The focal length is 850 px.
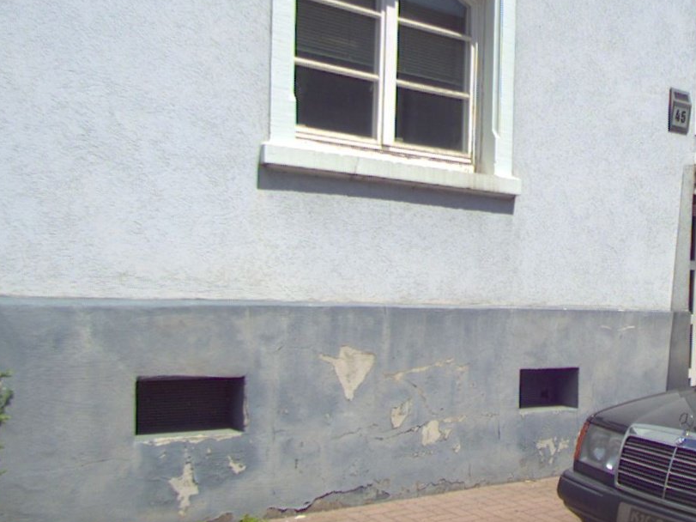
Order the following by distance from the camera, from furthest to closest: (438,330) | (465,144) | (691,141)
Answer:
(691,141) > (465,144) > (438,330)

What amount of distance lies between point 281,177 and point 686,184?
3.71 metres

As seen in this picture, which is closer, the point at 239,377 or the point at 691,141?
the point at 239,377

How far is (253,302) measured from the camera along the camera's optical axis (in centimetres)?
512

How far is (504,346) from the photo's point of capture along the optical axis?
19.6 ft

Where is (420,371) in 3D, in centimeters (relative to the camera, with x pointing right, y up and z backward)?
(49, -70, -564)

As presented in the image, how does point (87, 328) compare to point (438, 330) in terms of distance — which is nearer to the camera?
point (87, 328)

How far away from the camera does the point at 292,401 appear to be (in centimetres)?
519

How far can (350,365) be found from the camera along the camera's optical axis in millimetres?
5380

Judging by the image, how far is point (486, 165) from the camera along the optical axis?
610 cm

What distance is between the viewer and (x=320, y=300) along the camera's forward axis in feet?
17.7

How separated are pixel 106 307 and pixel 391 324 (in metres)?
1.72

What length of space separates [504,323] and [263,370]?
1.82m

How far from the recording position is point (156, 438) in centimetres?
485

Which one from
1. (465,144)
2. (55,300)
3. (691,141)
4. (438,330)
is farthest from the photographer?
(691,141)

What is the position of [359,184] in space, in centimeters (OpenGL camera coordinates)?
(9, 47, -552)

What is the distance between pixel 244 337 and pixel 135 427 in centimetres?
74

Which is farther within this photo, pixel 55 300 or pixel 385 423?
pixel 385 423

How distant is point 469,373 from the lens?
5833 millimetres

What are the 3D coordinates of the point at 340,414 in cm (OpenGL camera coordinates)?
(-4, -92, -533)

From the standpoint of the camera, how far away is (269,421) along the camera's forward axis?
5.11 metres

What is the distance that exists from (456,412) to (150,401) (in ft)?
6.41

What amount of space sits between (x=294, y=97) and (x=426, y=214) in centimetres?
114
